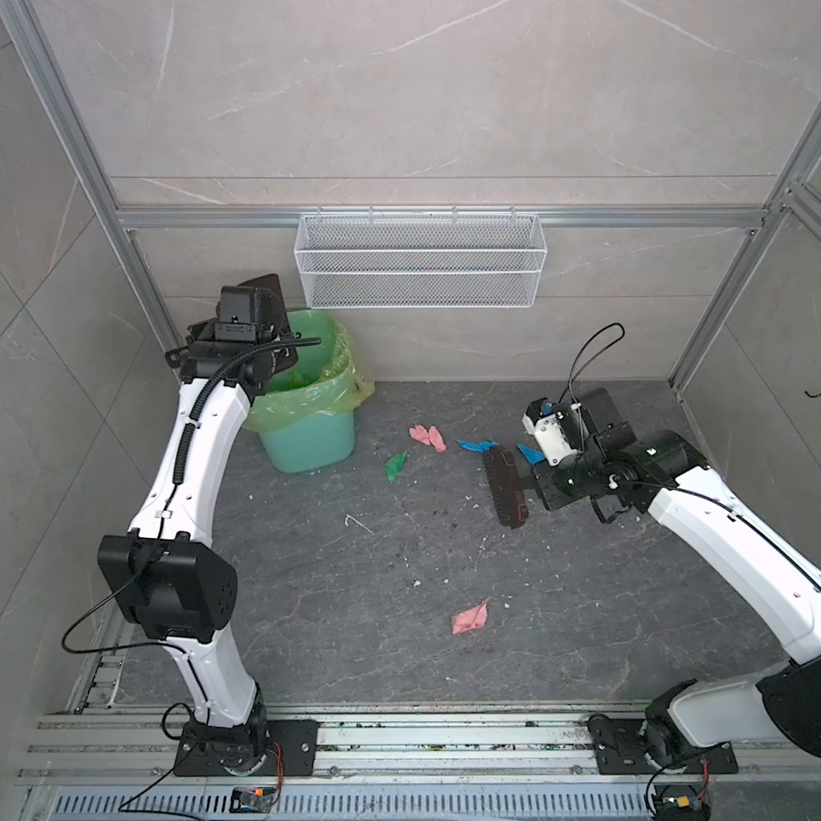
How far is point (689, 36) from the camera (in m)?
0.745
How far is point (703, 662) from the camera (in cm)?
83.5
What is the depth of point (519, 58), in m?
0.754
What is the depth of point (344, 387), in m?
0.910
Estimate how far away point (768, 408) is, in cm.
98.0
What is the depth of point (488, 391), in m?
1.220
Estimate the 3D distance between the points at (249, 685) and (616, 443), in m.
0.548
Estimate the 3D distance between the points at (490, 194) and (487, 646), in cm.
78.6
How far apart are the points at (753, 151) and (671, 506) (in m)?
0.729
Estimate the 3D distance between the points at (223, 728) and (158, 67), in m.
0.938
